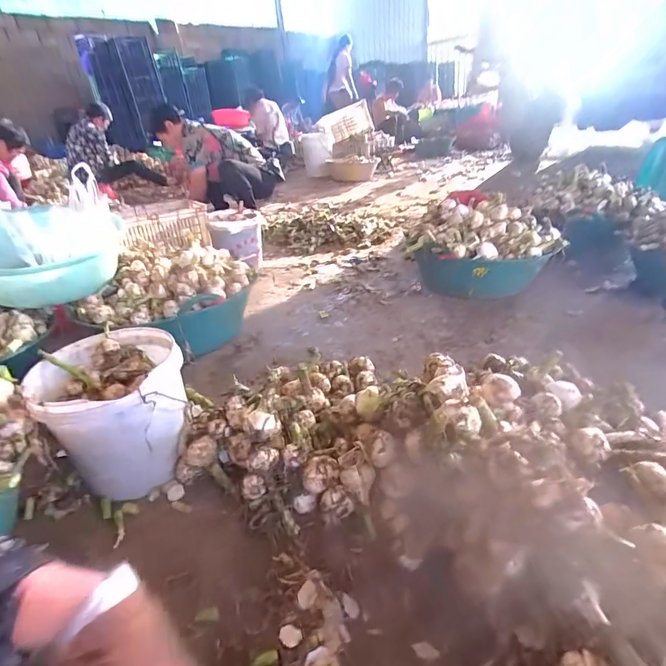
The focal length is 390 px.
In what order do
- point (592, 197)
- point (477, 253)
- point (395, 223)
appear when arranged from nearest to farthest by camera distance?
1. point (477, 253)
2. point (592, 197)
3. point (395, 223)

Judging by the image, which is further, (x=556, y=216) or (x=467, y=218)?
(x=556, y=216)

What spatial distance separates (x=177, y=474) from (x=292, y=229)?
161.1 centimetres

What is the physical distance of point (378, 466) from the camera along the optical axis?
2.047ft

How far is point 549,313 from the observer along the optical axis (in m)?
1.233

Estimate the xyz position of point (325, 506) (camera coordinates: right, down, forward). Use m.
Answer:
(-0.012, 0.279, 0.634)

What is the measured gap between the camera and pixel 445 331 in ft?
3.850

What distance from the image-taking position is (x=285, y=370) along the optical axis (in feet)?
3.351

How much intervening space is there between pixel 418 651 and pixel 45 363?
73.2 cm

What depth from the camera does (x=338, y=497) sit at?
63.7 cm

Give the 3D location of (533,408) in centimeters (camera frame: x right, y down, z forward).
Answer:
(36.5, 13.8, 71.6)

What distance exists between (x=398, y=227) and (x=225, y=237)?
0.990 m

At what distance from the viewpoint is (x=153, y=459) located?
2.236 ft

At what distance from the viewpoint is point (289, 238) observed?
2069 millimetres

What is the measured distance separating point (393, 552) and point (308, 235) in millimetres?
1708

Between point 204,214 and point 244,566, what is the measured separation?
4.889ft

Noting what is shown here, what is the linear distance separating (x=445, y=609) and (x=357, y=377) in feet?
1.639

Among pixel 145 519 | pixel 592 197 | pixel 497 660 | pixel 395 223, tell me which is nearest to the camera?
pixel 497 660

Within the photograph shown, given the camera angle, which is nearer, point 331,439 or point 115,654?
point 115,654

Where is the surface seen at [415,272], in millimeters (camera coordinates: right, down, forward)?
(344, -249, 1633)

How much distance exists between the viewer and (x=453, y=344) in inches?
44.51

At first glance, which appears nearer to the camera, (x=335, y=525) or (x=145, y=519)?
(x=335, y=525)

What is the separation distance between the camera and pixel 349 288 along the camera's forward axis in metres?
1.540
